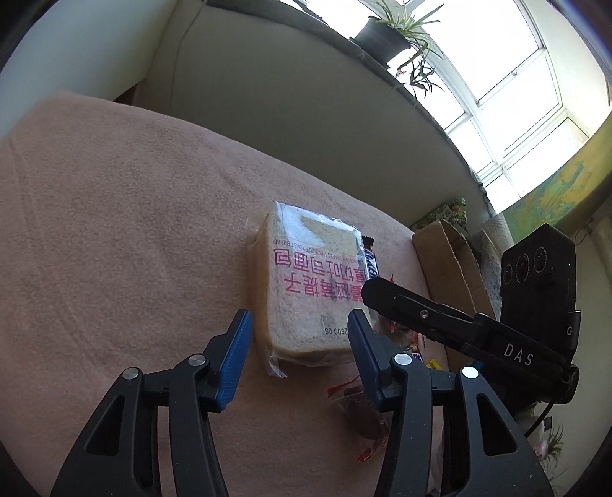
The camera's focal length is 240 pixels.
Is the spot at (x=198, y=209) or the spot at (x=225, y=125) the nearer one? the spot at (x=198, y=209)
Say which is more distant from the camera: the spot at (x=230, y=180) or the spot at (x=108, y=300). the spot at (x=230, y=180)
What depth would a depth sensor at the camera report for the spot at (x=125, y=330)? 10.3 cm
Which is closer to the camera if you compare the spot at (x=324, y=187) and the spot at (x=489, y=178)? the spot at (x=324, y=187)
